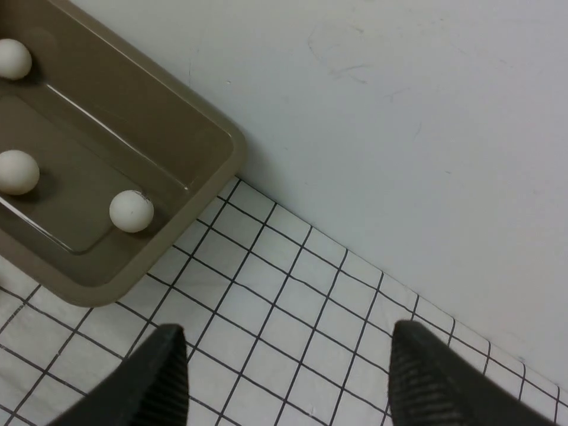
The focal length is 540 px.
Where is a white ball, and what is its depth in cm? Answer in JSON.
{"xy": [131, 209], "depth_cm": 48.8}
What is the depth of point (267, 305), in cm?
53.0
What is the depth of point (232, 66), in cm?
49.3
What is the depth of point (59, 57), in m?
0.540
